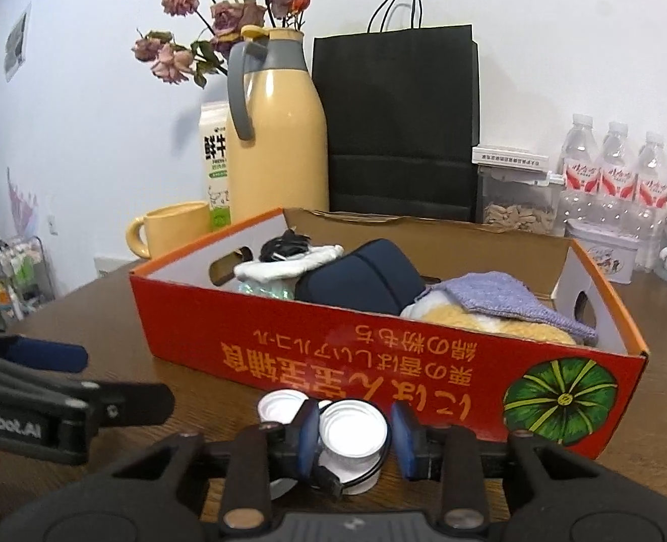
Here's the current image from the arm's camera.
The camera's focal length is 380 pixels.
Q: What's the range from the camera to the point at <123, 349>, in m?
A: Approximately 0.285 metres.
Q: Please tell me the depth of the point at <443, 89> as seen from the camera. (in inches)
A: Approximately 17.8 inches.
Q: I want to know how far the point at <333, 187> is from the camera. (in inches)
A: Approximately 22.6 inches.
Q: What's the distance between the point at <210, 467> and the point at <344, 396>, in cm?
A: Approximately 12.6 centimetres.
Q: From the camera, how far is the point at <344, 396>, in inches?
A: Approximately 7.9 inches.
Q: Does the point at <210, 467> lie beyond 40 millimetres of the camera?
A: Yes.
